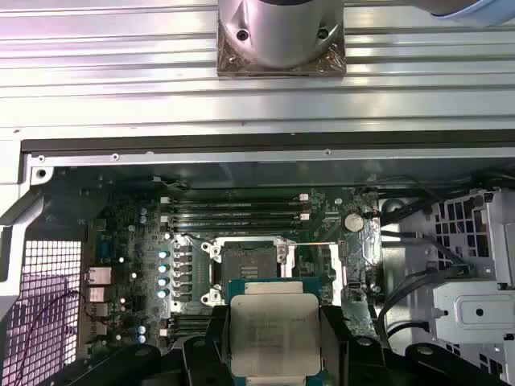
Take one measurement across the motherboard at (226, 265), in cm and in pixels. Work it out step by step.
Real size ≈ 30.4 cm
Edge pixels: (86, 273), (381, 258)
Size in pixels = √((381 - 86)² + (273 - 258)²) = 295 px
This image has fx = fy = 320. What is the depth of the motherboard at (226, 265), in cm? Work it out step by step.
Distance from the camera = focal length · real size / size in pixels = 320 · 30.4 / 295 = 33.0 cm
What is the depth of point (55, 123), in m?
0.386
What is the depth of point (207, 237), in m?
0.347
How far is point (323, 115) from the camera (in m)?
0.383
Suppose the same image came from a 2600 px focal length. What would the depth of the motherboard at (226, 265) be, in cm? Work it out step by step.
Distance from the camera = focal length · real size / size in pixels = 2600 · 30.4 / 295 = 267.9 cm
